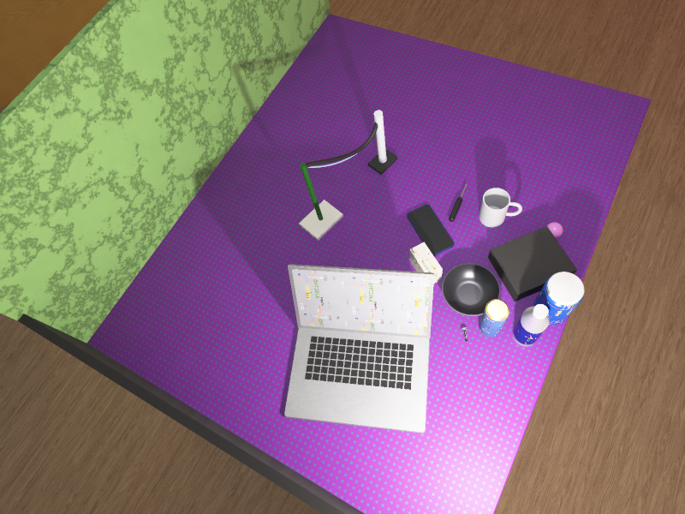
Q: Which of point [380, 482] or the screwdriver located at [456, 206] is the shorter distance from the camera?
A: Point [380, 482].
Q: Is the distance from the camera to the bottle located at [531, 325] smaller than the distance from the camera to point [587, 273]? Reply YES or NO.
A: YES.
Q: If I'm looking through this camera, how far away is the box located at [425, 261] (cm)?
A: 127 cm.
